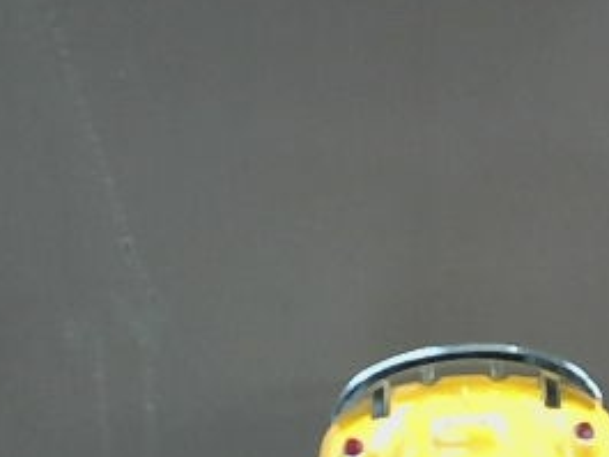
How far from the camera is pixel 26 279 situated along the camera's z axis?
191 millimetres

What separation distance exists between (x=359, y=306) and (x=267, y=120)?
36 mm

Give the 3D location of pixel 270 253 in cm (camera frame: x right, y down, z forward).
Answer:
(-0.6, 0.4, 18.7)

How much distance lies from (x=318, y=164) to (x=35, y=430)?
7.0cm

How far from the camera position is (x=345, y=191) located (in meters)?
0.185

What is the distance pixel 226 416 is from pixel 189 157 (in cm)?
4.7

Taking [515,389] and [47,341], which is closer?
[515,389]

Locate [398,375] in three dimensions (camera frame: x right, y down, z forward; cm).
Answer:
(1.5, 2.4, 17.1)

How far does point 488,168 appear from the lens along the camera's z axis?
18.2cm

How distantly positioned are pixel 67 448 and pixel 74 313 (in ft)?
0.083

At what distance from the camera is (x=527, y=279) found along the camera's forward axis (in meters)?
0.184

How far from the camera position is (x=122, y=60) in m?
0.185

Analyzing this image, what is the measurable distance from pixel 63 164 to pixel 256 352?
46 mm

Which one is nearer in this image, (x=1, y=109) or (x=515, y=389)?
(x=515, y=389)

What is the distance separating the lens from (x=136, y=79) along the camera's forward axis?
185 millimetres

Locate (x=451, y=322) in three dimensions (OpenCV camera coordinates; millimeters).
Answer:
(26, 17, 186)

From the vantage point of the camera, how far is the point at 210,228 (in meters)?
0.187

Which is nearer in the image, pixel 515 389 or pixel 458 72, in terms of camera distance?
pixel 515 389

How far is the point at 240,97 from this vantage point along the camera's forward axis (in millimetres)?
184

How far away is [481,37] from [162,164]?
0.058 meters

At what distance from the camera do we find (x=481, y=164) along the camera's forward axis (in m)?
0.182
